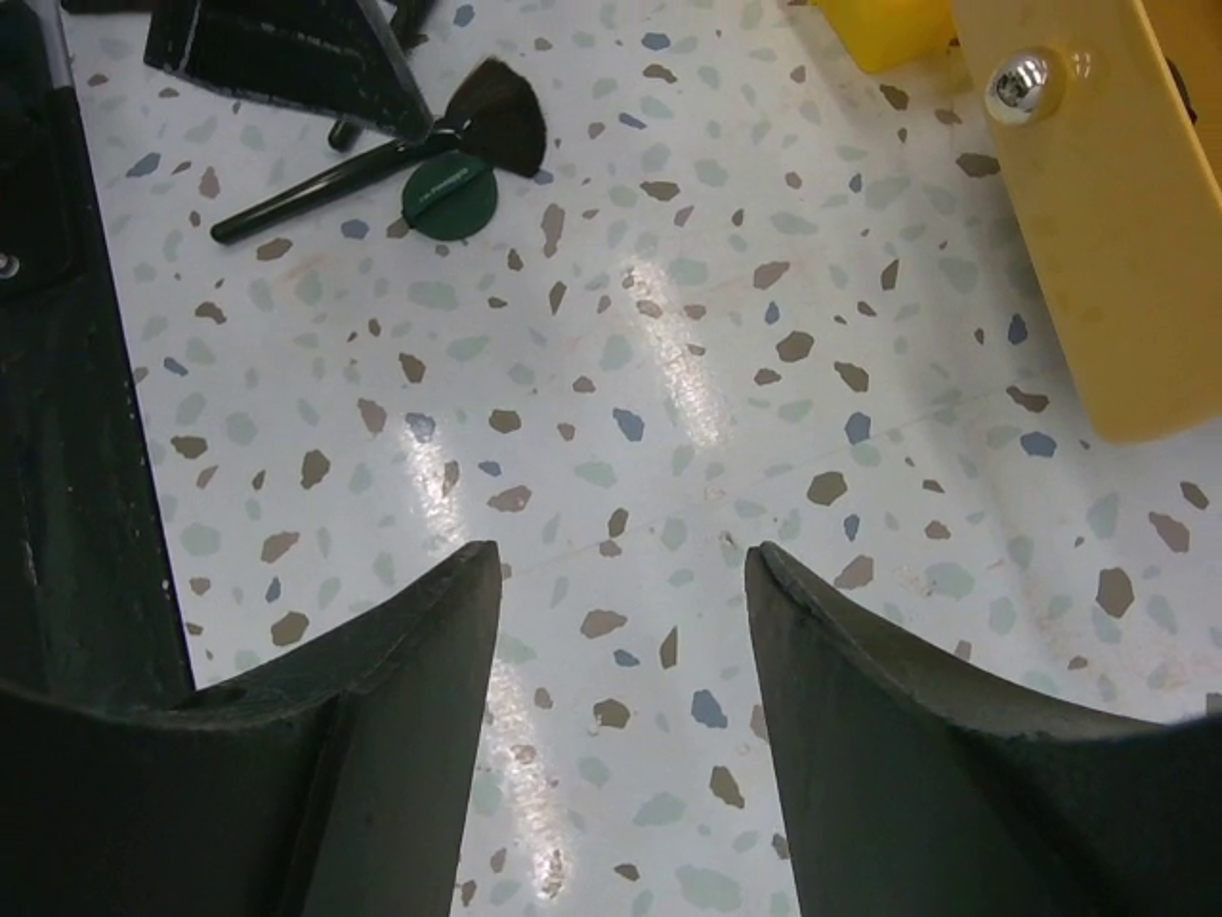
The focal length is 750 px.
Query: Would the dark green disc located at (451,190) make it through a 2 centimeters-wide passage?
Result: nope
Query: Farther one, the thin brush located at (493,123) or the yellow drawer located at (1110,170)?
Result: the thin brush
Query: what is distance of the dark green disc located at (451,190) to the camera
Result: 39.1 centimeters
